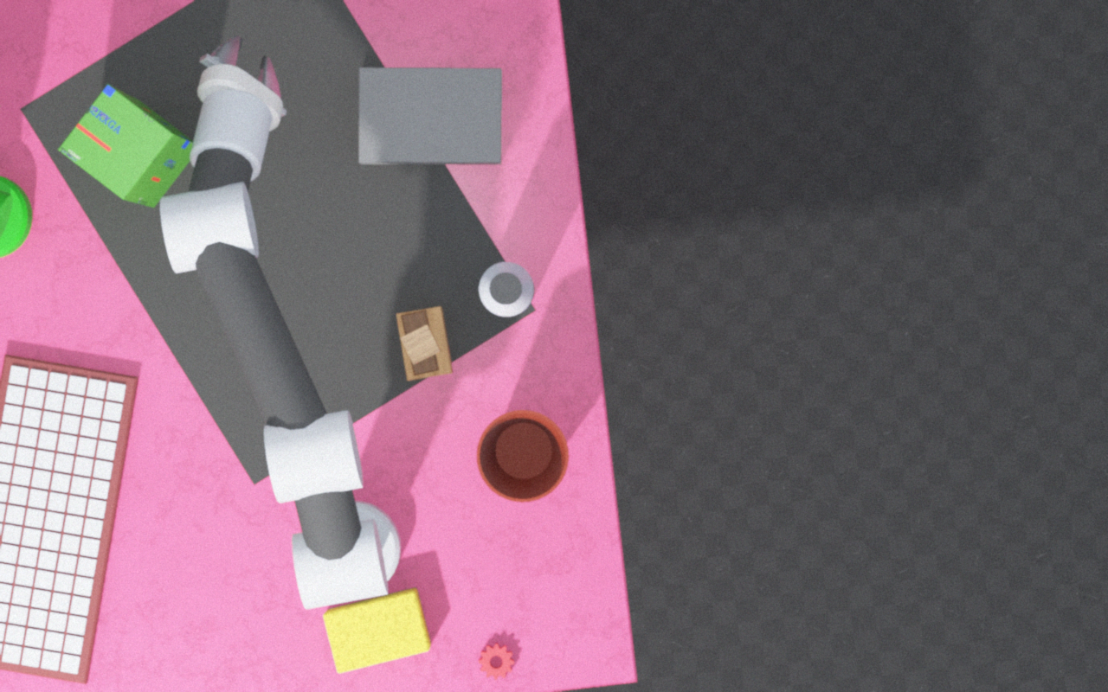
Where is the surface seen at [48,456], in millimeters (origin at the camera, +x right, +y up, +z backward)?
(-486, -106, -2740)

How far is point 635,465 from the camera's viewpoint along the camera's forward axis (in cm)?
338.0

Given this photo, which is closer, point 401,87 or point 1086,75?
point 401,87

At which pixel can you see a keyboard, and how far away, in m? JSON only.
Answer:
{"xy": [57, 509], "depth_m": 2.740}

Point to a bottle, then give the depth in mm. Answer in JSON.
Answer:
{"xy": [506, 289], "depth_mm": 2601}

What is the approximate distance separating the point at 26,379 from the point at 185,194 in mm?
310

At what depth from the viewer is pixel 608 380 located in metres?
3.379

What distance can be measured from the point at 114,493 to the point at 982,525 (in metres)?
1.132

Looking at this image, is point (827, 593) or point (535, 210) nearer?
point (535, 210)

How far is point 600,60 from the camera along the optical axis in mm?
3375

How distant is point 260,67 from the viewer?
8.770 ft

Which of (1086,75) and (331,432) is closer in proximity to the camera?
(331,432)

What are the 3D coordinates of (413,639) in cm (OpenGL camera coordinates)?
(-13.4, -28.1, -272.0)

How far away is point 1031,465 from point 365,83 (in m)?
1.074

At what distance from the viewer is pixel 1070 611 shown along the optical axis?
3.382m

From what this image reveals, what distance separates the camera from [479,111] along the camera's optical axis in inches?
106.91

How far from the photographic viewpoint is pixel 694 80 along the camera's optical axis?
337.5cm

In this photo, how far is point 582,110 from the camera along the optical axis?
3375 millimetres

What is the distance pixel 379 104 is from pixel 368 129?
26 mm
